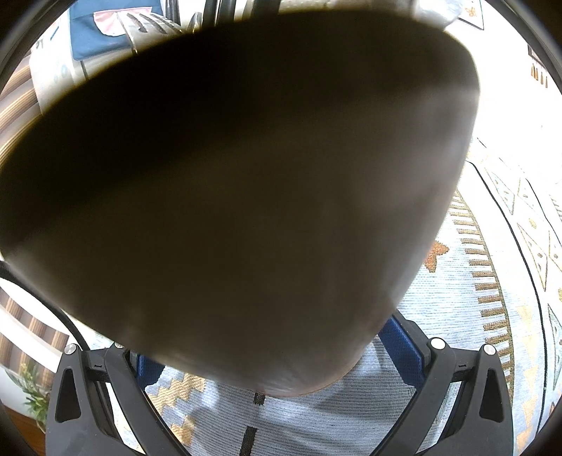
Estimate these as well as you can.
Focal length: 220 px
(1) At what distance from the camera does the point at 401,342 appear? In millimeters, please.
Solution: 72
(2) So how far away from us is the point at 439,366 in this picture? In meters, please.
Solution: 0.050
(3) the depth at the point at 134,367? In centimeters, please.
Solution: 5.5
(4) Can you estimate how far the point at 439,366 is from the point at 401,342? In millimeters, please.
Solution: 22
